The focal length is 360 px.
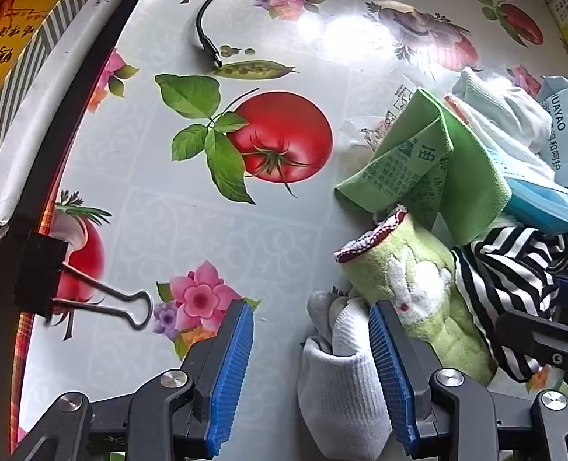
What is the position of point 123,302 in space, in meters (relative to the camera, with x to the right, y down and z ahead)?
(-0.095, 0.043, 0.194)

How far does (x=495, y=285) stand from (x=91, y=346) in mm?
229

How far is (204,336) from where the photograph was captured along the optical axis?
19.6 centimetres

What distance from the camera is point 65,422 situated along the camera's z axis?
62mm

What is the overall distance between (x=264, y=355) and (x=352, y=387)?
6.2cm

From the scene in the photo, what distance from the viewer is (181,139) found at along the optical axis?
0.722 feet

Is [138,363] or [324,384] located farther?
[138,363]

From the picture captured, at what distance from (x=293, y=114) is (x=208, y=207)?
85mm

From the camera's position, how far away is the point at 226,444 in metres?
0.18

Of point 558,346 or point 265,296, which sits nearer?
point 558,346

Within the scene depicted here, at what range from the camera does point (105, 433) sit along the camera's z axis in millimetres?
67

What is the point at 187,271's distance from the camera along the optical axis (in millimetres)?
203

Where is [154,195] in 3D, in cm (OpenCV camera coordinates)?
(-8.0, -2.1, 21.0)

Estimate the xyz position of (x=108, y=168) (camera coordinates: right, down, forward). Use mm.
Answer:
(-113, -38, 209)

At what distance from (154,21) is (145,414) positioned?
0.26m

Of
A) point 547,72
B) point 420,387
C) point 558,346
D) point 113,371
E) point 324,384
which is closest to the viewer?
point 420,387

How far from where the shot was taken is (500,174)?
171mm

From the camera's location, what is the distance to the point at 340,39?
0.26 meters

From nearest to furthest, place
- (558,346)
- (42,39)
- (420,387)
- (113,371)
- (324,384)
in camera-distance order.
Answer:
(420,387) < (558,346) < (324,384) < (113,371) < (42,39)

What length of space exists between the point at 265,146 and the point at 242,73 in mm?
61

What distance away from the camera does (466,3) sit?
29.9cm

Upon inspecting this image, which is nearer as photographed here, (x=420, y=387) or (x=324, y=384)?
(x=420, y=387)

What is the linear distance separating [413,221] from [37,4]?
38.7 centimetres
